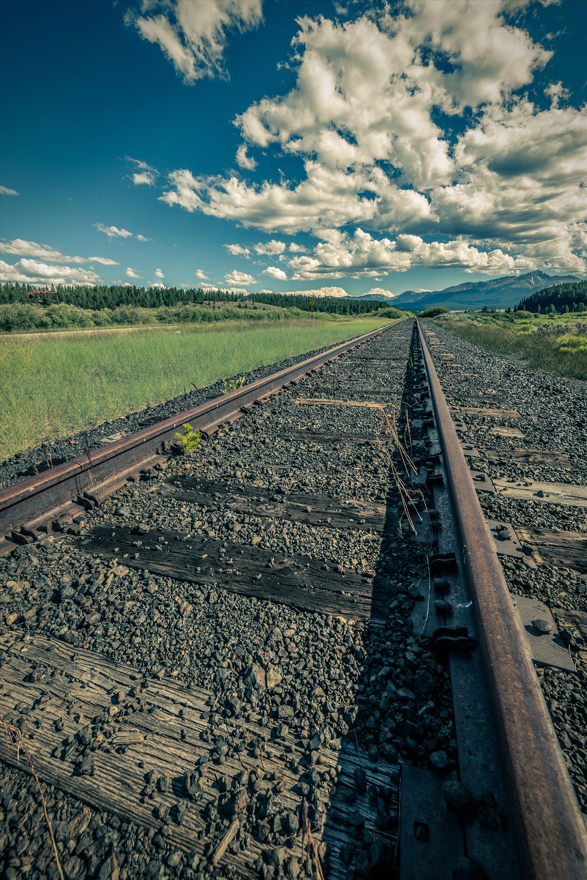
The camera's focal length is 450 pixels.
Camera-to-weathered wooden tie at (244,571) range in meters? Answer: 1.66
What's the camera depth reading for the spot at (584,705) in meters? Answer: 1.59
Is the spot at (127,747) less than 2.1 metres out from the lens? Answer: yep
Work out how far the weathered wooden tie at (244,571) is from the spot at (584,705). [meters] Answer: 1.29
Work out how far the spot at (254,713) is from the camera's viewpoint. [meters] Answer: 1.59
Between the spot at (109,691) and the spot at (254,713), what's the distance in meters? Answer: 0.52
